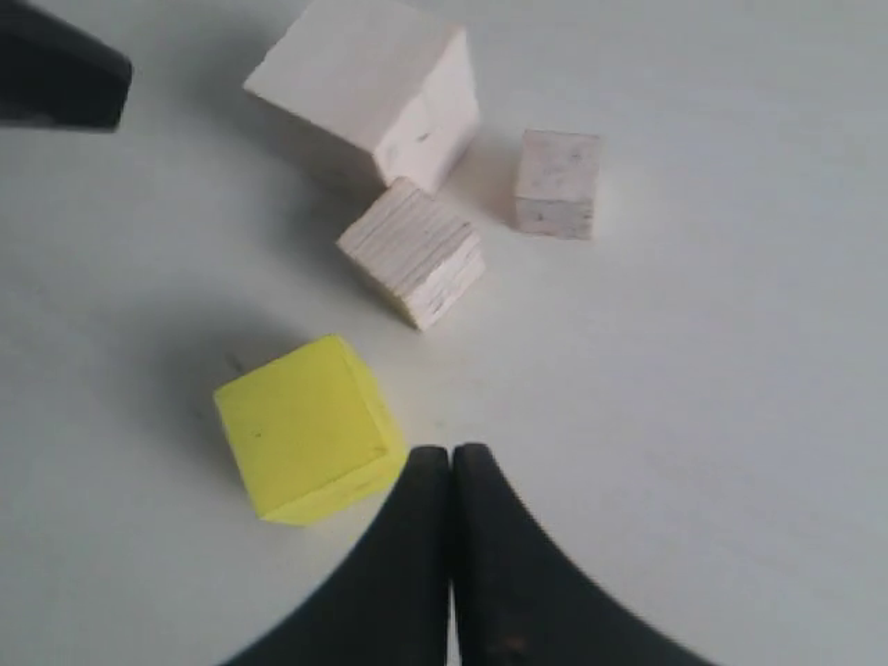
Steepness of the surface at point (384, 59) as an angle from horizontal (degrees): 1
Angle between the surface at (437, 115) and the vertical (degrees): 1
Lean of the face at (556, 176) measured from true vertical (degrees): 88
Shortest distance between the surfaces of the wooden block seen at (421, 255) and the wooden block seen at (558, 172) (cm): 3
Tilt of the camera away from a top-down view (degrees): 20
